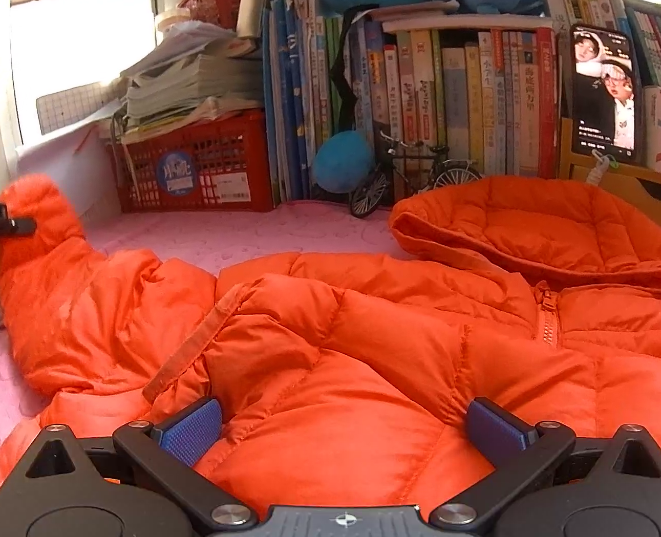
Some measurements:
> Find the distance between the pink mat near x=215, y=230 and the camera. (in cm) Round it. Just the number.
47
> what is distance of the phone near x=604, y=92 to the camera
(in cm) Round it. Just the number.
31
> whether the blue ball near x=343, y=161 is farther from the viewer than the red crate near x=194, y=174
(yes/no)
No
> The orange puffer jacket near x=338, y=368 is how far from the camera, in cm? Round it. Just the number.
17
> How far from the camera would you say the model bicycle near x=409, y=174 is, in cm? Round it. Just the number.
45
> Estimate depth: the spot at x=134, y=75. (in cm) Round it. Just the number.
51
> What's the z-distance of the spot at x=307, y=448 from the camera, in cm? Round it. Just the number.
13
> I want to know how far the red crate near x=194, y=174 is from the spot at x=151, y=62. (in cm) Round it. Just the number.
19
